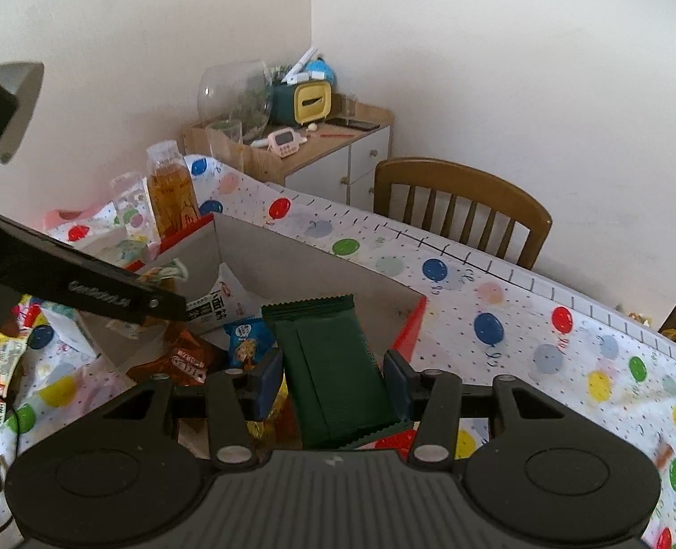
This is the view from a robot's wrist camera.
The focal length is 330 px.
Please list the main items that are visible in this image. The visible items include a box holding packaged items, a green packet, a bottle of amber liquid, a wooden chair, a cabinet with objects on top, a patterned tablecloth and parts of a black gripper.
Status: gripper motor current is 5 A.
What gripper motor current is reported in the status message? The reported gripper motor current is 5 A.
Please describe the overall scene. A black gripper is positioned over a table covered with a white cloth printed with colourful balloons, with a dark green packet between its fingers. Beneath it is an open box containing several wrapped items, and a bottle of amber liquid stands nearby. A wooden chair and a cabinet topped with assorted objects are near the pale walls in the background.
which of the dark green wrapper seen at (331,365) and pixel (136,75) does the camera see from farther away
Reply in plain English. The more distant is pixel (136,75).
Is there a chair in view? Yes, there is a chair in view.
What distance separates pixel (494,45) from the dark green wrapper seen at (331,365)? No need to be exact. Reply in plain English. Best guess: 1.06 m.
